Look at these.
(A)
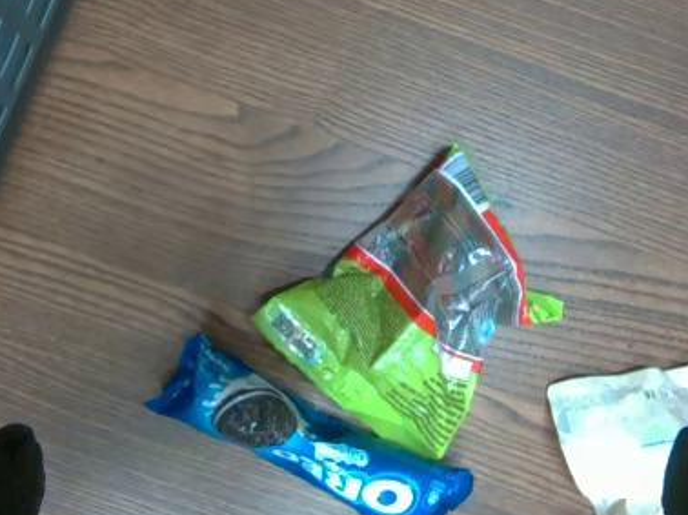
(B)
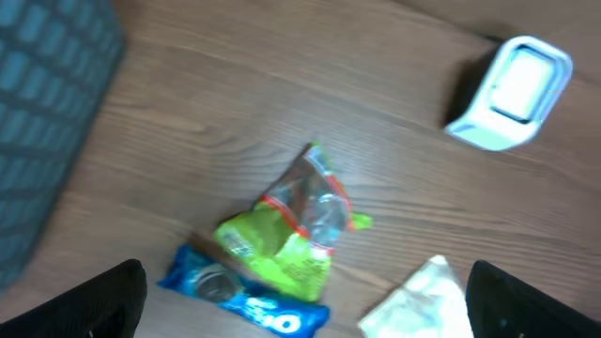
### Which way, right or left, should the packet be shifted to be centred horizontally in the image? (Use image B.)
right

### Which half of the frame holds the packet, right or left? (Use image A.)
right

